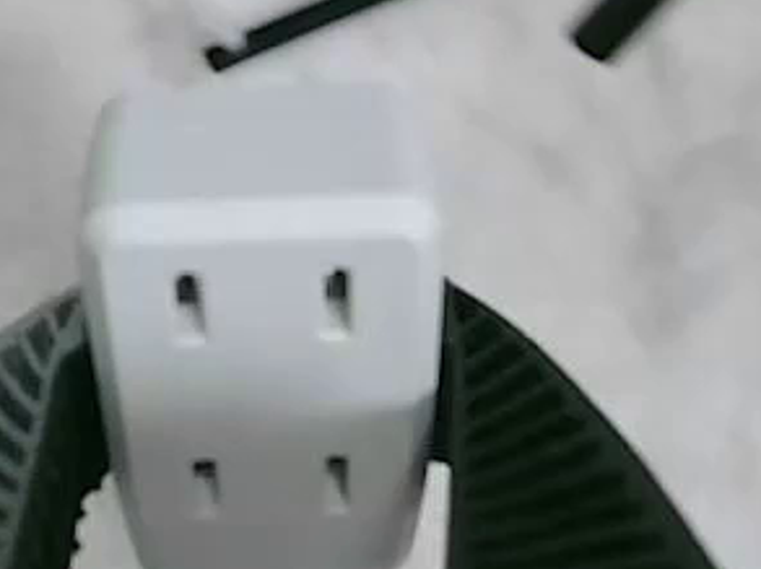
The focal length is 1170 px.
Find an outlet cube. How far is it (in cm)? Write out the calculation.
Position in the image: (261, 268)
Opposite edges: (91, 344), (440, 319)
Size in pixels = √((440 - 91)² + (344 - 319)²) = 350 px
Actual size ≈ 3.1 cm
Distance = focal length × actual size / size in pixels = 1170 × 3.1 / 350 = 10.4 cm
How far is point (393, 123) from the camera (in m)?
0.11
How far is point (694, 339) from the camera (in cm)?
17.6
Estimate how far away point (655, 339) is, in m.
0.18
